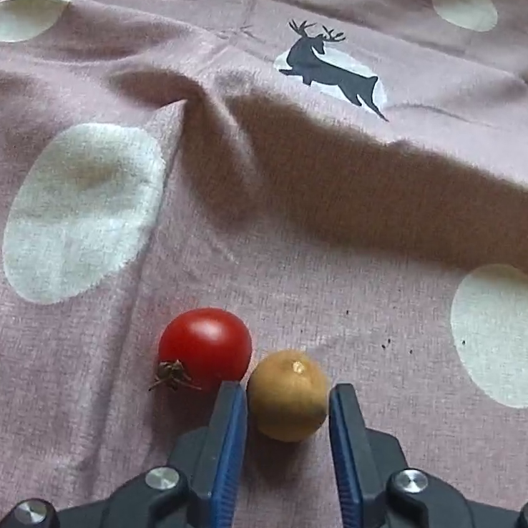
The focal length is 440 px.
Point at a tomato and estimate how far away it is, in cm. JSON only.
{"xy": [205, 347], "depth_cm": 12.4}
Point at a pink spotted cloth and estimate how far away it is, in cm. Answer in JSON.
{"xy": [114, 117], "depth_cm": 15.0}
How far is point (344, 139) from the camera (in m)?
0.167
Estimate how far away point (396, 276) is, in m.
0.180
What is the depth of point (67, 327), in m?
0.111
